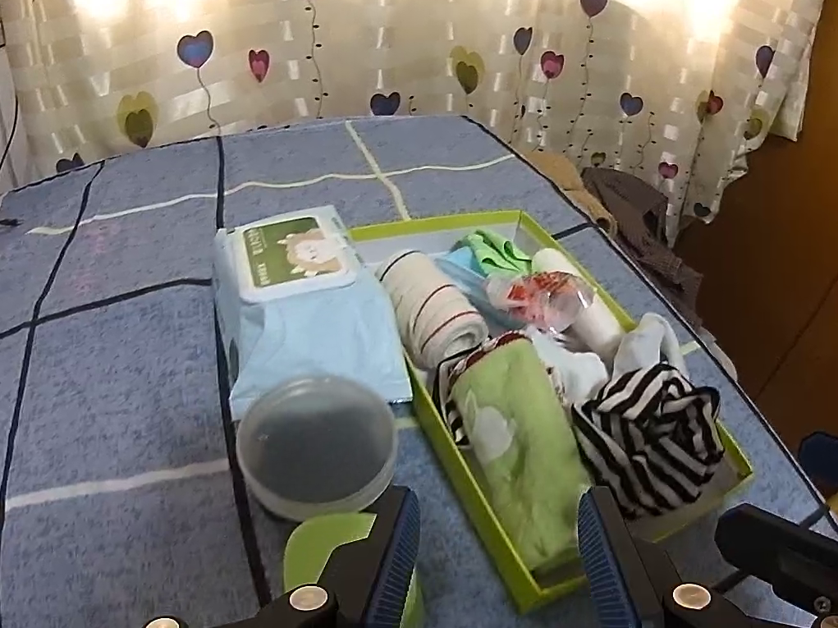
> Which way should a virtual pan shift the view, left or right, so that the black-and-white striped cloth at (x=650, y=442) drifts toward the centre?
right
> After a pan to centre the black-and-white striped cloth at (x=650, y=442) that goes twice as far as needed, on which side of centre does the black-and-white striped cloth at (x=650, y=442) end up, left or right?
left
